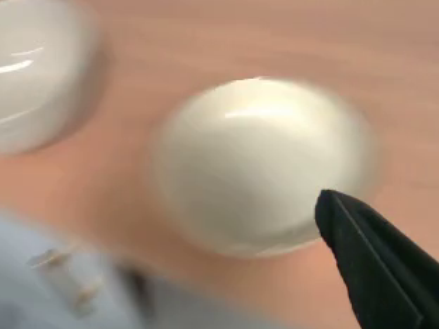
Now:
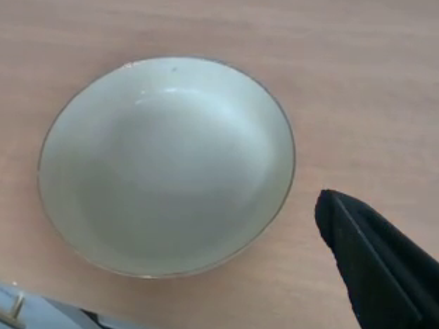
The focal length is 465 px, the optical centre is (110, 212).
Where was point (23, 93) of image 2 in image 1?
[129, 98]
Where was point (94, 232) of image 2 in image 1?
[185, 215]
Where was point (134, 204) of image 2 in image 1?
[221, 196]
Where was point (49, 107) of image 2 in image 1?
[152, 111]
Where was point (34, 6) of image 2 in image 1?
[143, 28]
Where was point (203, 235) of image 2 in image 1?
[280, 227]
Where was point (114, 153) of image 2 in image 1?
[206, 154]
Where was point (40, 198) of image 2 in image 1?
[141, 182]
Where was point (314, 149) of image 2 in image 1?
[385, 167]
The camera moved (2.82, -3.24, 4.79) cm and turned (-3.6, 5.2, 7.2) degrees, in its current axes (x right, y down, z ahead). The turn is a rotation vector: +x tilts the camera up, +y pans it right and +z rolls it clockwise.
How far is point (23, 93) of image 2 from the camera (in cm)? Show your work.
Same point in image 1: (129, 98)
Lens distortion: small
Corrected for the turn = (129, 98) rotated by (3.6, -5.2, -7.2) degrees = (70, 67)
Disparity in x = 70 - 23 = 47 px
Pixels from centre = 70 - 110 = -40 px
Depth = (focal length · move right - pixels from centre · move ahead) / disparity = (465 · 2.82 - (-40) · 4.79) / 47 = (1311.3 - (-191.6)) / 47 = 1502.9 / 47 = 32.0 cm
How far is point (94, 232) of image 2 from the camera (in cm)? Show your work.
Same point in image 1: (185, 215)
Lens distortion: small
Corrected for the turn = (185, 215) rotated by (3.6, -5.2, -7.2) degrees = (140, 179)
Disparity in y = 179 - 232 = -53 px
Pixels from centre = 179 - 212 = -33 px
Depth = (focal length · move down - pixels from centre · move ahead) / disparity = (465 · (-3.24) - (-33) · 4.79) / (-53) = (-1506.6 - (-158.07)) / (-53) = -1348.53 / (-53) = 25.4 cm
